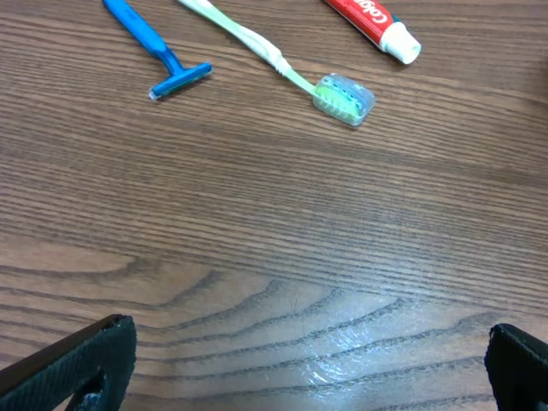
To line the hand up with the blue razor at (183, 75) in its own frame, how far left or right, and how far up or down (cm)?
7.8 cm left; 4.4 cm up
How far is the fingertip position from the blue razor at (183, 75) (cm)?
19.2 cm
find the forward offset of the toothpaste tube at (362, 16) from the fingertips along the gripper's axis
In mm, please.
229 mm
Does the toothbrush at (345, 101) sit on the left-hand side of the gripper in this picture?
no
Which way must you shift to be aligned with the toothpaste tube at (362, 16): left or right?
right
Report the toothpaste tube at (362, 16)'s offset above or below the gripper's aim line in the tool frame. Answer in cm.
7.8 cm up
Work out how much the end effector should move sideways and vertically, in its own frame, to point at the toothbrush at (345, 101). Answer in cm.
2.2 cm right; 3.0 cm up
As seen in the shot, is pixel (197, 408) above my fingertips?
no
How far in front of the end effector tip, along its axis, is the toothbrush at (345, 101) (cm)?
16.3 cm
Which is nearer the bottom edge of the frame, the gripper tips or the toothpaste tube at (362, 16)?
the gripper tips
